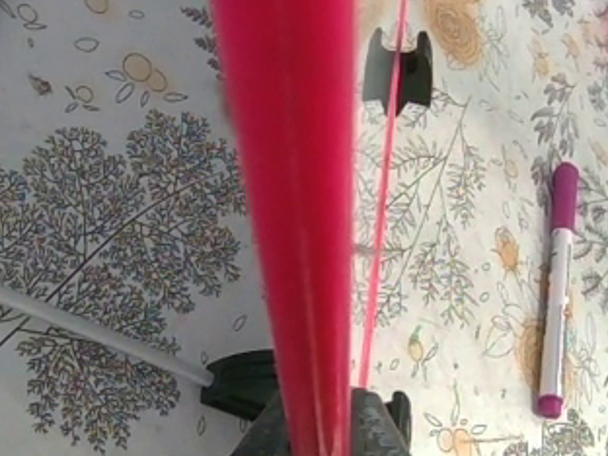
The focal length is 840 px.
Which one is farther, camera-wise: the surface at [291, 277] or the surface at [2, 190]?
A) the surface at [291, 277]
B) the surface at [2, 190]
B)
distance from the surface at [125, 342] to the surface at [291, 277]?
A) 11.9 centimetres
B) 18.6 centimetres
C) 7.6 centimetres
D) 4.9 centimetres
B)
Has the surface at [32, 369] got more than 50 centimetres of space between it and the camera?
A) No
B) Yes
A)
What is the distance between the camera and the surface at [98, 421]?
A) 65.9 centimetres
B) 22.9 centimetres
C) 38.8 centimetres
B)
